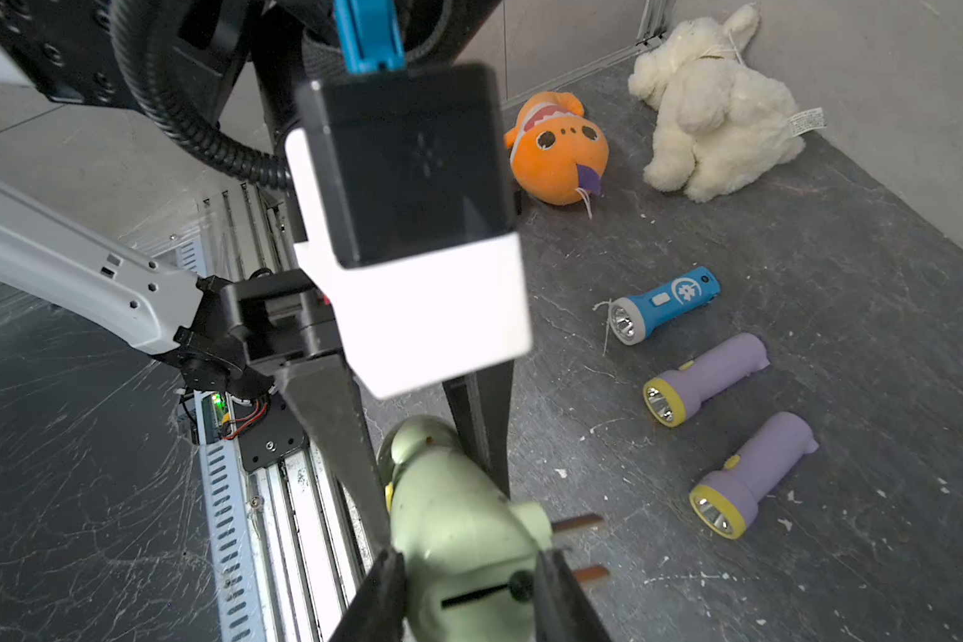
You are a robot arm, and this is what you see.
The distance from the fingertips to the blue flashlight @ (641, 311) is 38.3 centimeters.
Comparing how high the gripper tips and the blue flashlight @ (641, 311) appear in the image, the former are lower.
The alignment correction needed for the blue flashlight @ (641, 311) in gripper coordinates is 16.7 centimeters to the right and 9.2 centimeters down.
